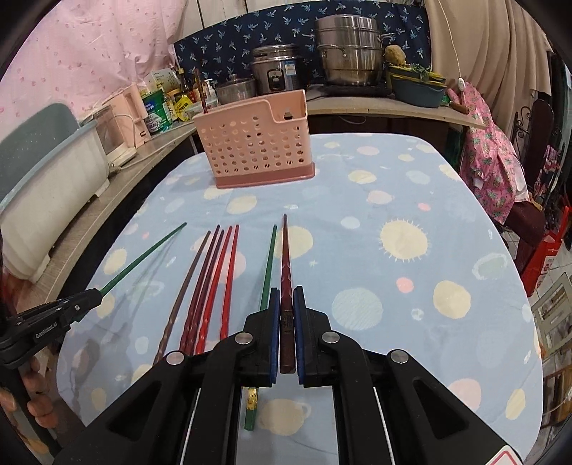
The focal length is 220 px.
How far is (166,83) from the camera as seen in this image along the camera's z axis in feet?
2.85

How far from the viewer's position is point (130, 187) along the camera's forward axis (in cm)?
39.7

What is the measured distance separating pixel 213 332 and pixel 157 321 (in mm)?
81

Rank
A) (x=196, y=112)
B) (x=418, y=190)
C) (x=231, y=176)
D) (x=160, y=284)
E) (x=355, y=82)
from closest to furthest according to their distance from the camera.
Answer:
(x=160, y=284)
(x=418, y=190)
(x=231, y=176)
(x=355, y=82)
(x=196, y=112)

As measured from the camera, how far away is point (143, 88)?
753 millimetres

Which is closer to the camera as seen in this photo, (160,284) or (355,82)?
(160,284)

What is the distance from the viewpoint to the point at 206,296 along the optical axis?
235mm

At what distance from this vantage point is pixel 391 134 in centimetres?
47.6

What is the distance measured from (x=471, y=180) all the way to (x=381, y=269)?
0.87m

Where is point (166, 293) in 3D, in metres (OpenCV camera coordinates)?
(-0.155, 0.067, 0.248)

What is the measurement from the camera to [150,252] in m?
0.31

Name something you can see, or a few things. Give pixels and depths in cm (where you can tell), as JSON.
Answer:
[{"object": "rice cooker", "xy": [277, 72], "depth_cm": 74.9}, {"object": "holder", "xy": [254, 143], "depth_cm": 32.9}, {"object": "dark red chopstick", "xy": [285, 258]}]

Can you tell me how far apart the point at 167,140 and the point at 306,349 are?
2.352 feet

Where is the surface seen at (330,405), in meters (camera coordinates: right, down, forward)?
(0.034, 0.133, 0.140)

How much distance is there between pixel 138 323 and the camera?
0.719 feet

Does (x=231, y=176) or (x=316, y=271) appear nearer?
(x=316, y=271)

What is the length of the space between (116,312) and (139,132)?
0.71 m

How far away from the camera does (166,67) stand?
85.4 centimetres
